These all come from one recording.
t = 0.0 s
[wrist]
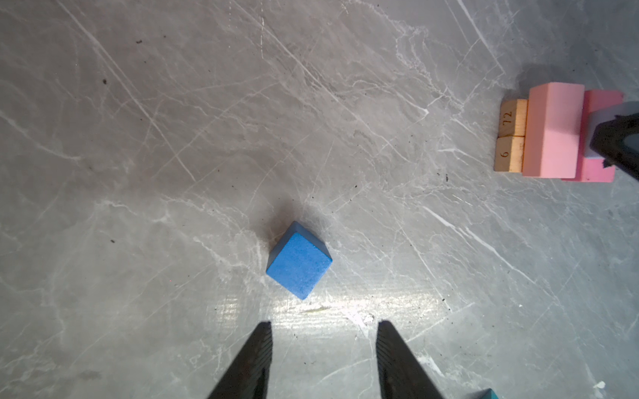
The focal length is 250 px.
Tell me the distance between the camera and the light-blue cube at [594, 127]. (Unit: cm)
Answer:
16.7cm
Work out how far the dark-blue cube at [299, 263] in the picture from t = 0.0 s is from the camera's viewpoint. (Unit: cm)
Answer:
15.3cm
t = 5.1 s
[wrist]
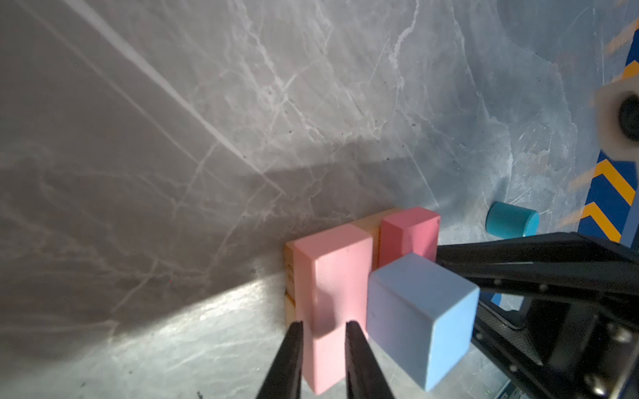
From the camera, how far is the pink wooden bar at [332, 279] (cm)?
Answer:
9.6cm
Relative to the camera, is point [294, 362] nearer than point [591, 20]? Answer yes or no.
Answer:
yes
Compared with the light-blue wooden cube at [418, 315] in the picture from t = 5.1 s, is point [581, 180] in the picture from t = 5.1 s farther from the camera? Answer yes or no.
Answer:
yes
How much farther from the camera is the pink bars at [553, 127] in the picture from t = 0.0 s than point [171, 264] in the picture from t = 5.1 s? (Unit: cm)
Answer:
7.7cm
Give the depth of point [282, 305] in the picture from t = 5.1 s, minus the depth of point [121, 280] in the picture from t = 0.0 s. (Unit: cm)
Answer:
-4.7cm
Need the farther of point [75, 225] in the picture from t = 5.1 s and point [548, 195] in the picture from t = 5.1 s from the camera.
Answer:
point [548, 195] in the picture from t = 5.1 s
